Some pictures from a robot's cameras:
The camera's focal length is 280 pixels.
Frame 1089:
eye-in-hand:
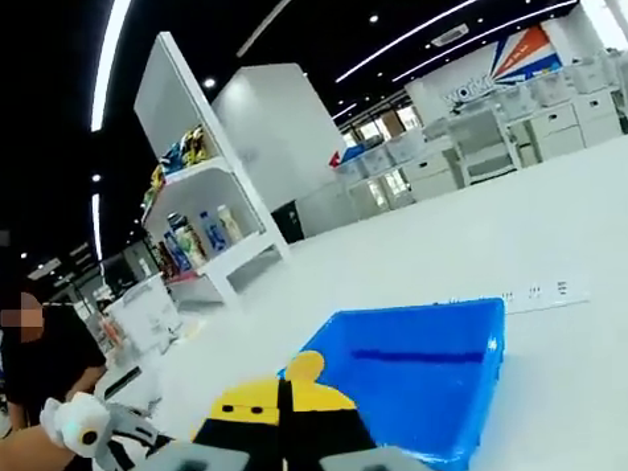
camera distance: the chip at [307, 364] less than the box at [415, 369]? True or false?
true
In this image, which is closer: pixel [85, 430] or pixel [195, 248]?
pixel [85, 430]
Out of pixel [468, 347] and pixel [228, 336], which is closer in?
pixel [468, 347]
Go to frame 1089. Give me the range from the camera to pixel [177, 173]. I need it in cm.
approximately 97.1 centimetres
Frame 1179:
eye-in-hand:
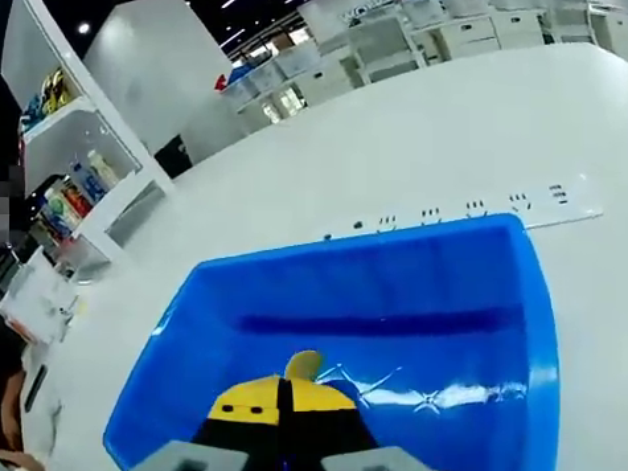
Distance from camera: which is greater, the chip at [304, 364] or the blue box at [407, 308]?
the blue box
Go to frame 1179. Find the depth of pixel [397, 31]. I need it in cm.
approximately 142.5 centimetres
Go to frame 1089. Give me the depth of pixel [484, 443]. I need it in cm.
approximately 15.4 centimetres
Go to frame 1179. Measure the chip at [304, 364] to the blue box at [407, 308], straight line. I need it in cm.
approximately 7.8 centimetres
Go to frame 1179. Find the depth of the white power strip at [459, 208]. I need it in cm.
approximately 22.6 centimetres
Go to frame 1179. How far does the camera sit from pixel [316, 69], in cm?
approximately 185.4 centimetres
